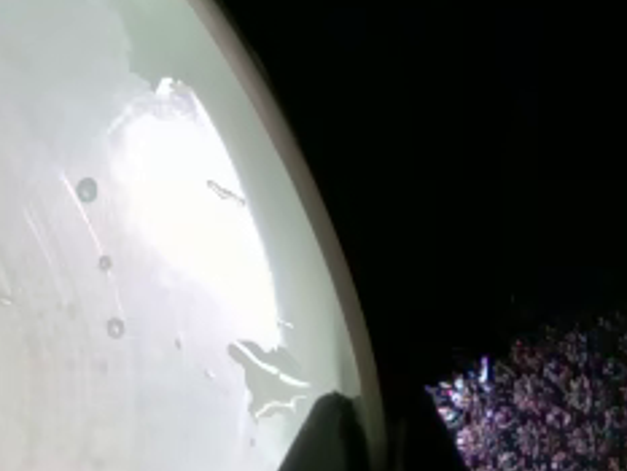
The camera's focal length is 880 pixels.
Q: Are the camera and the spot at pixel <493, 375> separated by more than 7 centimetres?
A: yes
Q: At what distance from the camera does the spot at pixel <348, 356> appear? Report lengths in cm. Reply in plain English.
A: The estimated depth of the spot at pixel <348, 356> from the camera is 10.3 centimetres.
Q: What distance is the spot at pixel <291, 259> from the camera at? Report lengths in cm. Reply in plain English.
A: From the viewpoint of this photo, the spot at pixel <291, 259> is 10.0 centimetres away.
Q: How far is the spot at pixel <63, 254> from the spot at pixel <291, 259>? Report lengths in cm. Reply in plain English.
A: The distance of the spot at pixel <63, 254> from the spot at pixel <291, 259> is about 2.9 centimetres.
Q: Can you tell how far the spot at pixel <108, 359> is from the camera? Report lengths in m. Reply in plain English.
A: The spot at pixel <108, 359> has a depth from the camera of 0.112 metres.
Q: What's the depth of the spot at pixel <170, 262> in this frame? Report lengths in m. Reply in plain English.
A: The spot at pixel <170, 262> lies at roughly 0.104 metres from the camera.
